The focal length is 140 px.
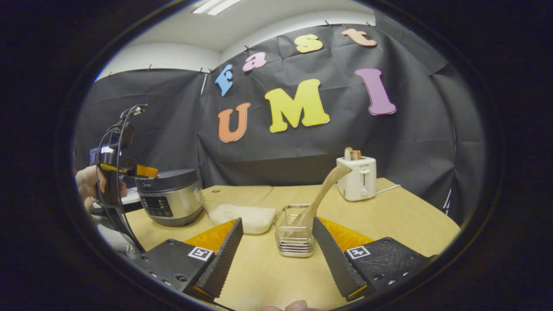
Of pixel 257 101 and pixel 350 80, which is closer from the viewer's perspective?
pixel 350 80

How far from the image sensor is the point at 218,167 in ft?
3.489

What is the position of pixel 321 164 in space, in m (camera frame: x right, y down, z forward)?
(0.241, -0.020, 0.705)

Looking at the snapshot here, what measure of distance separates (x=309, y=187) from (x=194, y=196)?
56.1 cm

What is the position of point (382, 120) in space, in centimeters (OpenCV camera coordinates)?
(51.3, -25.5, 49.3)

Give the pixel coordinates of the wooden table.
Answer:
(402, 224)

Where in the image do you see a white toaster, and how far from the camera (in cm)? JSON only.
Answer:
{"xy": [357, 177], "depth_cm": 43.6}

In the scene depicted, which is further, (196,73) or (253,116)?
(196,73)

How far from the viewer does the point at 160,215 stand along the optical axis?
343 millimetres

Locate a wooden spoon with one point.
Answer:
(322, 192)

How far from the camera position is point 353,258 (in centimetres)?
5.8

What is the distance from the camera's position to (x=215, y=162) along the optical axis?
1.068m

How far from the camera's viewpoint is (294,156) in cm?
74.9

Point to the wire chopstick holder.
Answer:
[294,233]

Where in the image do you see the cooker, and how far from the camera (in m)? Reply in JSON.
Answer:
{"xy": [170, 196], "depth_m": 0.350}

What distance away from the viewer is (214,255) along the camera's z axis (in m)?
0.070

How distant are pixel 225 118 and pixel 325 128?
74.8 cm

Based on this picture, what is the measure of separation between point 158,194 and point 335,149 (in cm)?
76.8

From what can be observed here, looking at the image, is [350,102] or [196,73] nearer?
[350,102]

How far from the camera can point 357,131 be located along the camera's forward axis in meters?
0.575

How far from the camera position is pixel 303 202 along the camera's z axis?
54.0cm

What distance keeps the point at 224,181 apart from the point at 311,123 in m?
0.791
